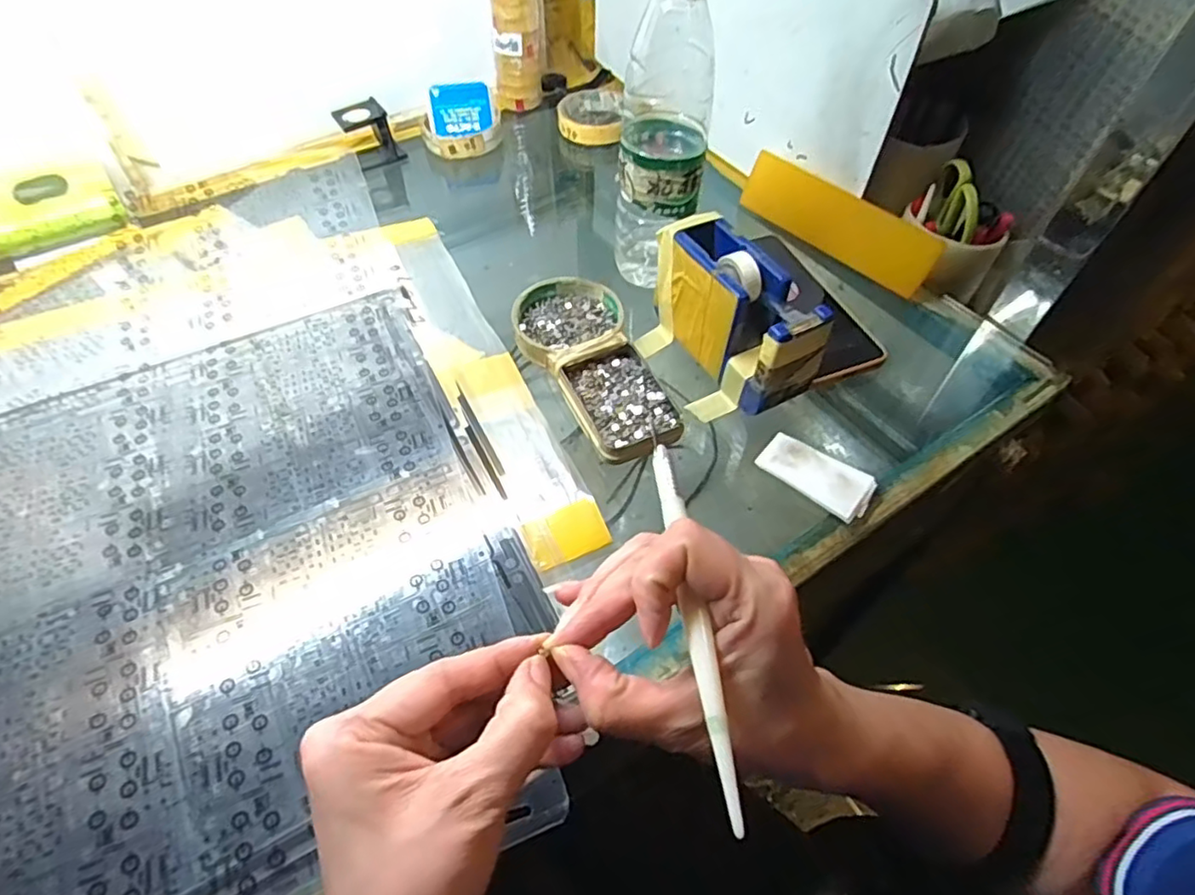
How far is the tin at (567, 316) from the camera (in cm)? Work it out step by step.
Endpoints: (516, 345), (616, 296)
Physical size ~ 8.6 cm
Size in the image = sqrt((616 - 516)**2 + (345 - 296)**2) = 111 px
Focal length ~ 630 px
Distance from the camera = focal length * physical size / size in the image = 630 * 8.6 / 111 = 48.8 cm
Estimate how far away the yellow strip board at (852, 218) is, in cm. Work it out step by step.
Endpoints: (750, 173), (929, 273)
Physical size ~ 18.2 cm
Size in the image = sqrt((929 - 750)**2 + (273 - 173)**2) = 205 px
Distance from the camera = focal length * physical size / size in the image = 630 * 18.2 / 205 = 55.9 cm
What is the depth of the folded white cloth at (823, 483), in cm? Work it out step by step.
Endpoints: (768, 443), (868, 506)
Physical size ~ 7.8 cm
Size in the image = sqrt((868 - 768)**2 + (506 - 443)**2) = 118 px
Distance from the camera = focal length * physical size / size in the image = 630 * 7.8 / 118 = 41.6 cm
